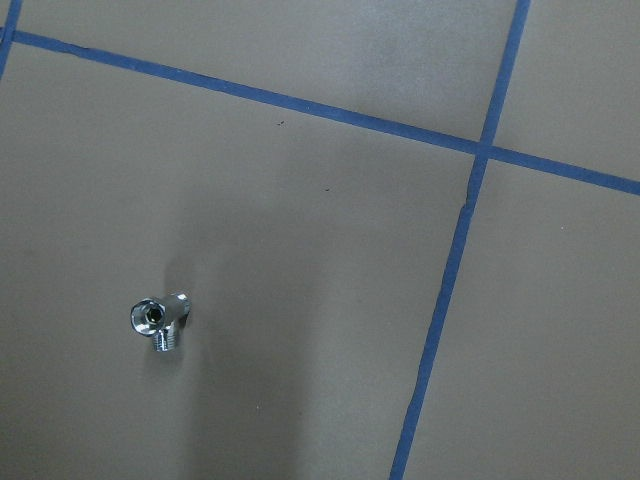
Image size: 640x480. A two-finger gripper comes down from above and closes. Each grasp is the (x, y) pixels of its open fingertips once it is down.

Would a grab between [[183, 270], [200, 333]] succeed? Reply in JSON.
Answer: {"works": false, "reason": "slips"}

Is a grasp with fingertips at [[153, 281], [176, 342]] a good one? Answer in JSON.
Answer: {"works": true}

